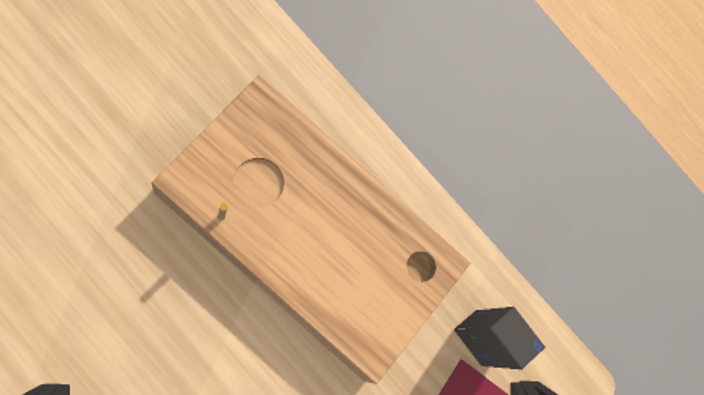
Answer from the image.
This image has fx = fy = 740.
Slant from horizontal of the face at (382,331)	0°
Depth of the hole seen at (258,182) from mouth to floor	0.004 m
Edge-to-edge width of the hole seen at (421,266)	0.019 m
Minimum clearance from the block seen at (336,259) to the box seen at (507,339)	0.025 m
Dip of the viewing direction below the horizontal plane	74°
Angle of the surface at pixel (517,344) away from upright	90°
